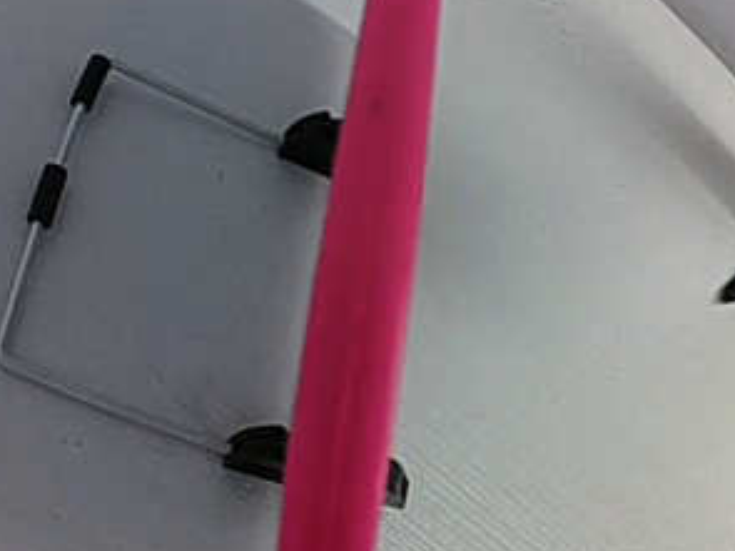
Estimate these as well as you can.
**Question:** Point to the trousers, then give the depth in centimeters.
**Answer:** can't see any trousers

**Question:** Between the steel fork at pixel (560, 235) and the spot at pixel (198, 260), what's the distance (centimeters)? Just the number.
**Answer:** not in frame

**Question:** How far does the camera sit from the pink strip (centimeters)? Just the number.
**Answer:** 6.0

